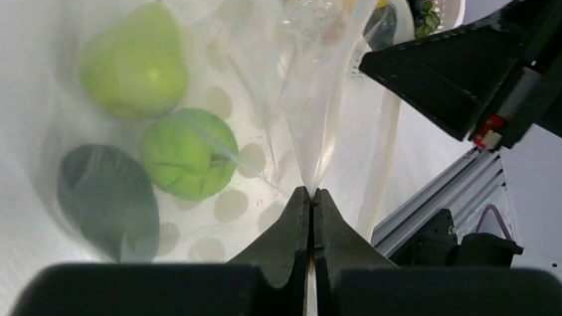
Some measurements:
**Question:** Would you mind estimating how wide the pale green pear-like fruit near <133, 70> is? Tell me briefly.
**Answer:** Best guess: 8.9 cm.

